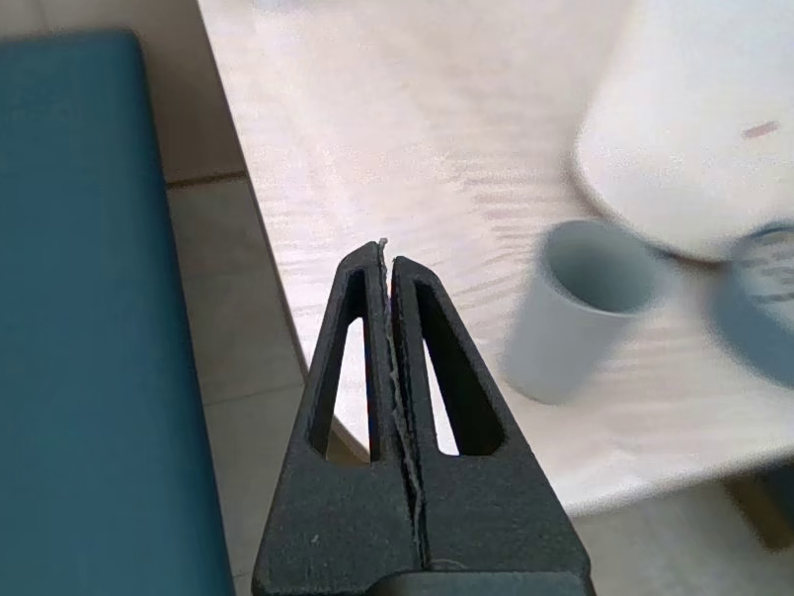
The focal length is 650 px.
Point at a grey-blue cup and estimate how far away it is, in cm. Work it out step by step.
Location: (600, 275)
Edge pixels: (505, 376), (631, 233)
Size in the image = sqrt((631 - 505)**2 + (376 - 233)**2) = 191 px
True size ~ 12.8 cm
Depth = focal length * true size / size in the image = 650 * 12.8 / 191 = 43.6 cm
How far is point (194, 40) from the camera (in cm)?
133.3
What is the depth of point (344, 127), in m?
0.650
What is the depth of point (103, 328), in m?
0.821
